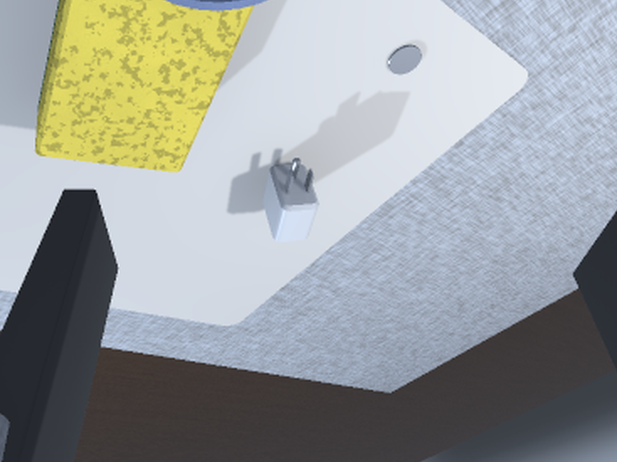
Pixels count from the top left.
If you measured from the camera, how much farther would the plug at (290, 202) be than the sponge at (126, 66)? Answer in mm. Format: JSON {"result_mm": 109}
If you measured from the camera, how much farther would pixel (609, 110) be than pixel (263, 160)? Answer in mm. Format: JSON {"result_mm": 56}
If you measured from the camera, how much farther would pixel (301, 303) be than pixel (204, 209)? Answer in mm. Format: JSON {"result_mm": 145}
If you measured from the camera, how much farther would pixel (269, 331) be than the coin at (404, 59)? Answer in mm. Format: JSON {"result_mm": 237}
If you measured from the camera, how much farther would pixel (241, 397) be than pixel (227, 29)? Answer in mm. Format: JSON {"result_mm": 2585}
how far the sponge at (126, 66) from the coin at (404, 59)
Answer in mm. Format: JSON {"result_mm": 158}
